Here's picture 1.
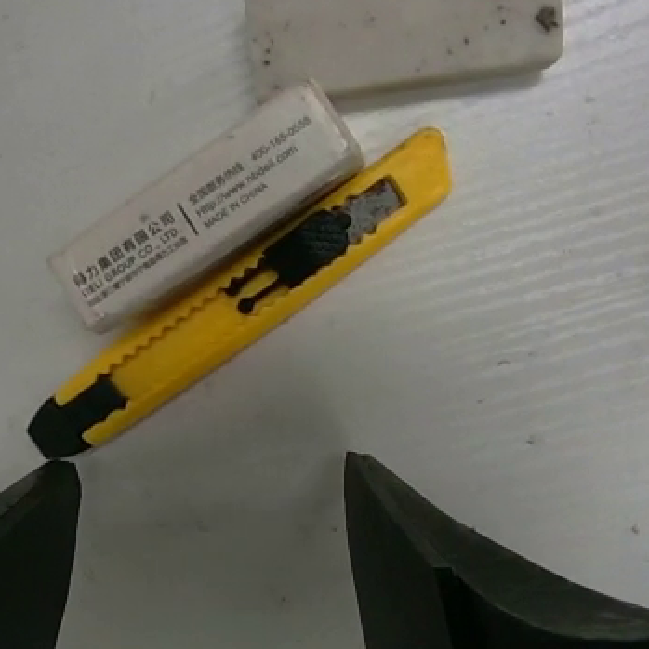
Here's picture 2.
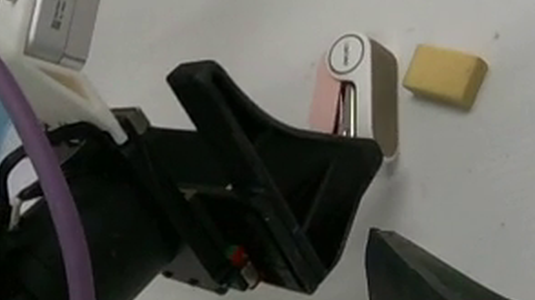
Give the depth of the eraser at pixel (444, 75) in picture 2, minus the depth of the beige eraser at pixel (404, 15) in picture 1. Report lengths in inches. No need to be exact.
8 inches

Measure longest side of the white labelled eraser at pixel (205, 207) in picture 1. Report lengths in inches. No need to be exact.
2 inches

